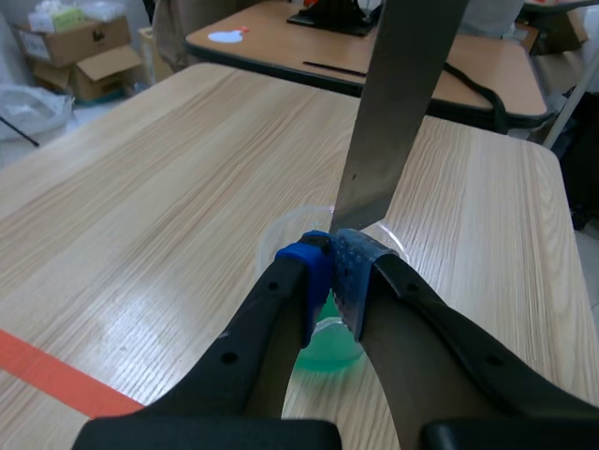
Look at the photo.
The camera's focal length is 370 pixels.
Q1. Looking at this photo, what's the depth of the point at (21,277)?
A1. about 29.7 cm

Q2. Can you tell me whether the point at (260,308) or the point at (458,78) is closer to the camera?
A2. the point at (260,308)

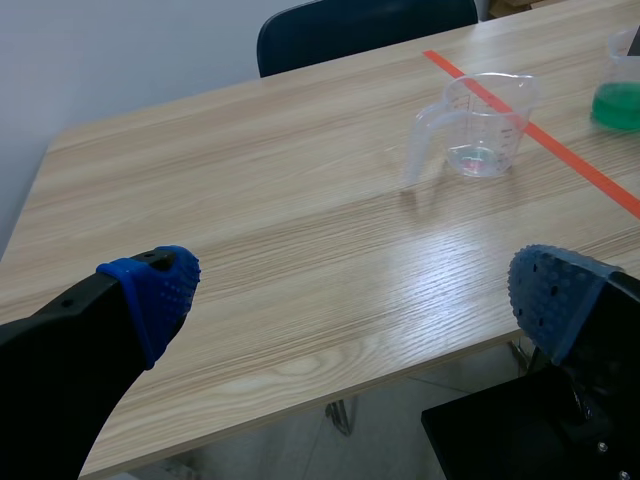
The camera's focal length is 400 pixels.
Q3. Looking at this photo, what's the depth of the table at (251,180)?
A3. about 49.3 cm

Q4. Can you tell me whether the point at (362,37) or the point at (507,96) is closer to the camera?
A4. the point at (507,96)

